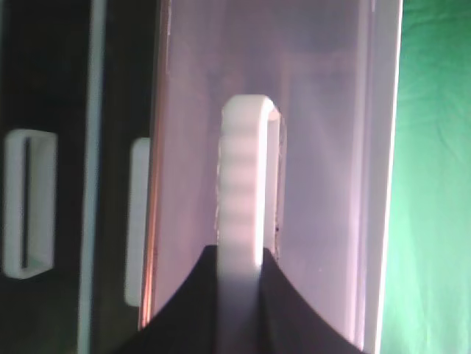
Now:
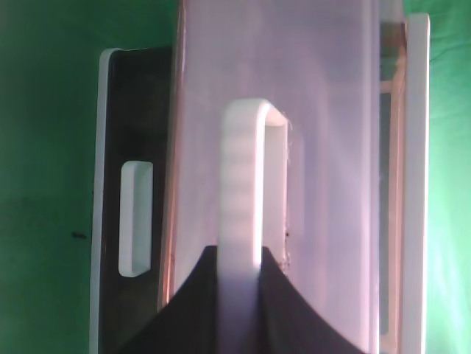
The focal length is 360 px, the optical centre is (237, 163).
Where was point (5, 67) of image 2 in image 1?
out of view
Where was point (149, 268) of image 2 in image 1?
[51, 266]
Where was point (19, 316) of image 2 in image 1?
out of view
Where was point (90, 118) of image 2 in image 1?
out of view
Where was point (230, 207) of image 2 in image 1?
moved
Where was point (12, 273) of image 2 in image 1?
out of view
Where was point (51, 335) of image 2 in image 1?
out of view
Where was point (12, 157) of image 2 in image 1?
out of view
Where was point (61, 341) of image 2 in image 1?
out of view
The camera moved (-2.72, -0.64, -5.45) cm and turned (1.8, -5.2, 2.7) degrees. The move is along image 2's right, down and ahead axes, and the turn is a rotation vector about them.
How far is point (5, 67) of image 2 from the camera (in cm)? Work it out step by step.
In image 1: out of view, so can't triangulate
Depth ≈ 28.6 cm
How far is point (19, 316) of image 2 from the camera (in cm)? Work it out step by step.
In image 1: out of view, so can't triangulate
Depth ≈ 29.5 cm
